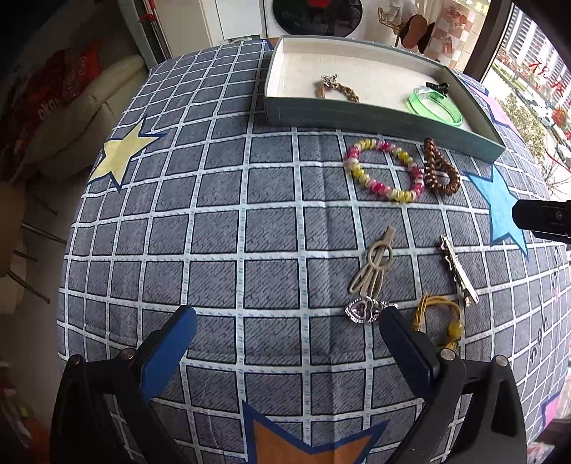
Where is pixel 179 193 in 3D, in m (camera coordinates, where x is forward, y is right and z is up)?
(0.173, -0.095, 0.044)

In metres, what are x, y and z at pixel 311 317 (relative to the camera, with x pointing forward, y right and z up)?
(0.137, 0.016, -0.047)

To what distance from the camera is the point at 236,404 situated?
119 millimetres

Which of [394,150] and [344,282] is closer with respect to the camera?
[344,282]

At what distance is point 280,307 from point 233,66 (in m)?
0.34

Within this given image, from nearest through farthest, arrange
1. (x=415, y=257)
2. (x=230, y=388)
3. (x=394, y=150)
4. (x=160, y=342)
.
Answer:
(x=160, y=342)
(x=230, y=388)
(x=415, y=257)
(x=394, y=150)

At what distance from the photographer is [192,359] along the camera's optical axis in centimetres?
12.9

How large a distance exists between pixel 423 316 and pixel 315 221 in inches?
4.15

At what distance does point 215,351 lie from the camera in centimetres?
13.2

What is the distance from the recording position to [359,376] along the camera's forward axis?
12.2cm

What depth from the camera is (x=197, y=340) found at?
0.440 ft

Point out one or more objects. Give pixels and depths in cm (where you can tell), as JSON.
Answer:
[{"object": "shallow cream-lined tray", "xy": [385, 119], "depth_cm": 16.7}, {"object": "yellow cord band", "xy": [440, 321]}, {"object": "cream sofa", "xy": [78, 118]}, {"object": "silver barrette", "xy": [458, 271], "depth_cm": 13.7}, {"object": "pink-yellow bead bracelet", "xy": [384, 169]}, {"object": "beige hair clip", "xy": [371, 264], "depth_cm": 14.3}]

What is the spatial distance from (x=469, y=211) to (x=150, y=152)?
1.109ft

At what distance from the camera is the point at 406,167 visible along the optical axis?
174 mm

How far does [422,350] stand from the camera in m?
0.07

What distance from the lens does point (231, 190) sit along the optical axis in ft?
0.56

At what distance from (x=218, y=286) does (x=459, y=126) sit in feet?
1.11

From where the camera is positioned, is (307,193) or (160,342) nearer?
(160,342)
